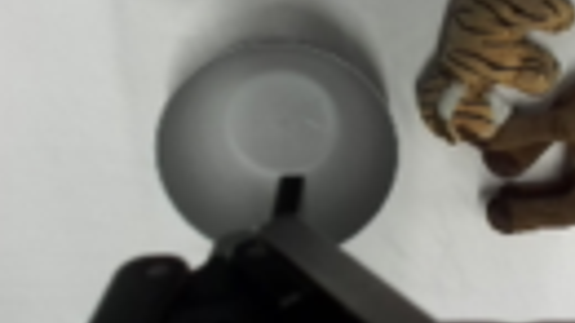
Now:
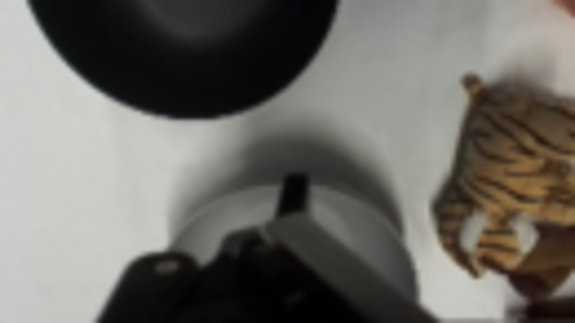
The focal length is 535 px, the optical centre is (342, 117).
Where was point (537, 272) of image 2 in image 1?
[510, 150]
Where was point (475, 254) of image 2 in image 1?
[452, 122]
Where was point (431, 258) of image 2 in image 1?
[412, 131]
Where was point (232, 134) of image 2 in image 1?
[230, 7]
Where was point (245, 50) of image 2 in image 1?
out of view
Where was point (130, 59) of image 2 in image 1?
out of view
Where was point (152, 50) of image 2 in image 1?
out of view
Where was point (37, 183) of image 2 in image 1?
[47, 48]
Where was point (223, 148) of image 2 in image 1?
[221, 20]
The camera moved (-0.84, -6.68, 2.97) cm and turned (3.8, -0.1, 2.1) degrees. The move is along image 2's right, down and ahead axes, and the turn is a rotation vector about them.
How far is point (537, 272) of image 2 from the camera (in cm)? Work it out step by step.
Same point in image 1: (510, 150)
Lens distortion: small
Without the rotation = (510, 150) rotated by (-3.8, 0.1, -2.1) degrees = (514, 180)
Disparity in y = 180 - 272 = -92 px
Pixels from centre = 180 - 117 = 63 px
Depth = (focal length * move down - pixels from centre * move ahead) / disparity = (535 * (-6.68) - 63 * 2.97) / (-92) = (-3573.8 - 187.11) / (-92) = -3760.91 / (-92) = 40.9 cm
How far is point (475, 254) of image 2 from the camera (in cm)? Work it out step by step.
Same point in image 1: (452, 122)
Lens distortion: small
Without the rotation = (452, 122) rotated by (-3.8, 0.1, -2.1) degrees = (454, 153)
Disparity in y = 153 - 254 = -101 px
Pixels from centre = 153 - 117 = 36 px
Depth = (focal length * move down - pixels from centre * move ahead) / disparity = (535 * (-6.68) - 36 * 2.97) / (-101) = (-3573.8 - 106.92) / (-101) = -3680.72 / (-101) = 36.4 cm
